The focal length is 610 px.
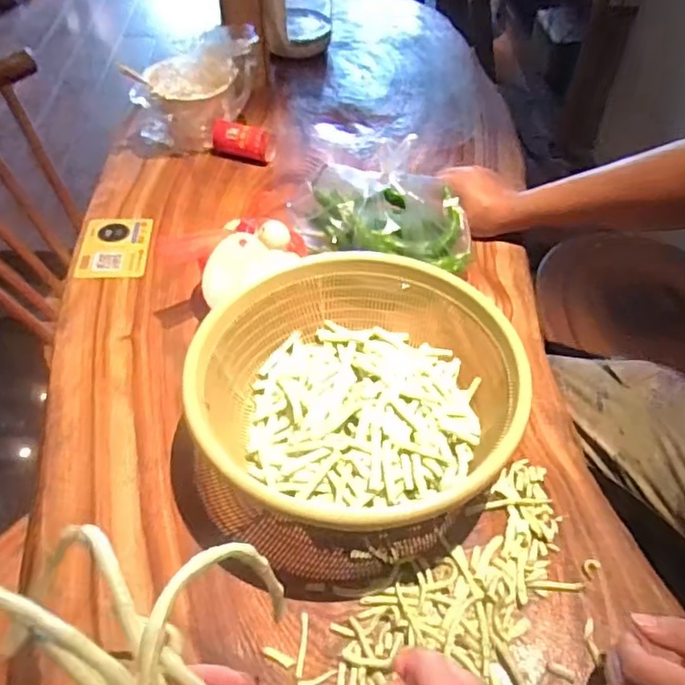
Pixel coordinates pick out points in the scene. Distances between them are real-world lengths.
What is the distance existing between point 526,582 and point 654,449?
0.36m

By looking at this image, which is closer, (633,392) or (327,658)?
(327,658)

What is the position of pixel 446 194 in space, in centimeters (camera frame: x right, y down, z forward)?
(14.2, -19.9, 82.8)

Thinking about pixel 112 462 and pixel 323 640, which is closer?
pixel 323 640

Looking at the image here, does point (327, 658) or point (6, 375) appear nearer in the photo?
point (327, 658)

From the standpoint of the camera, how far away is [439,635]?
0.51m

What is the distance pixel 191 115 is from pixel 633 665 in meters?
0.94

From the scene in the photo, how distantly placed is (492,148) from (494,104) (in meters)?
0.17

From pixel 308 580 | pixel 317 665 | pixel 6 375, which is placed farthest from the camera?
pixel 6 375

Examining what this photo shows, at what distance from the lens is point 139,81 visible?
1.00 m

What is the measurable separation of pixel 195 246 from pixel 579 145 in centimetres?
168.1

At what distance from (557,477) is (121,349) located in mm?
528

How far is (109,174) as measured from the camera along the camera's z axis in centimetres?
100.3

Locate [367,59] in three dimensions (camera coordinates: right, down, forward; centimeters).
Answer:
(5.6, -59.5, 132.0)

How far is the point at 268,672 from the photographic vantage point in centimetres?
50.1

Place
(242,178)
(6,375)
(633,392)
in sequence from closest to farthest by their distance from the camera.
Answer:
(633,392) → (242,178) → (6,375)

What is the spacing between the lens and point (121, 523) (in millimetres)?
589

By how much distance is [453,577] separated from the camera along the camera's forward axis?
545 millimetres

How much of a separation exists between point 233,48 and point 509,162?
482 millimetres

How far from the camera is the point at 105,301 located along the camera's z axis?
0.81 meters

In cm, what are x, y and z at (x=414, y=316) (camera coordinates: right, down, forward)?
(8.9, -3.1, 74.7)

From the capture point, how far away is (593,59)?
78.30 inches

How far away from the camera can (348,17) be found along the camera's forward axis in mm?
1440
